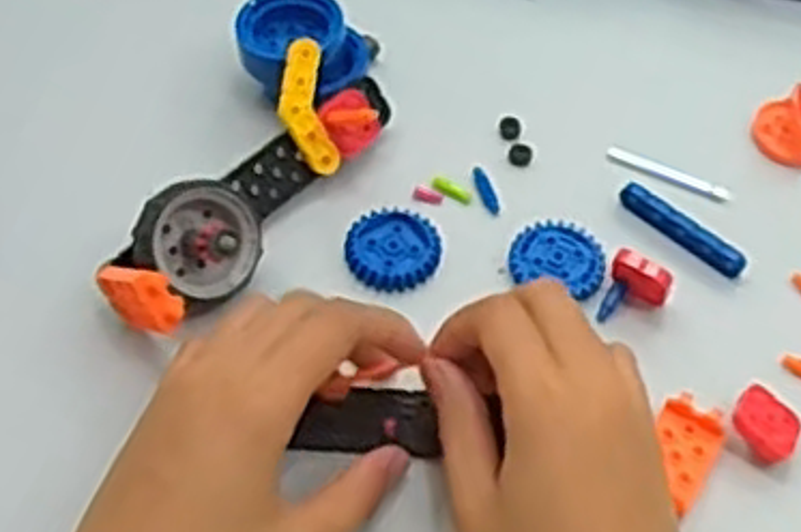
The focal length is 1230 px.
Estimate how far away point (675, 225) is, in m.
0.527
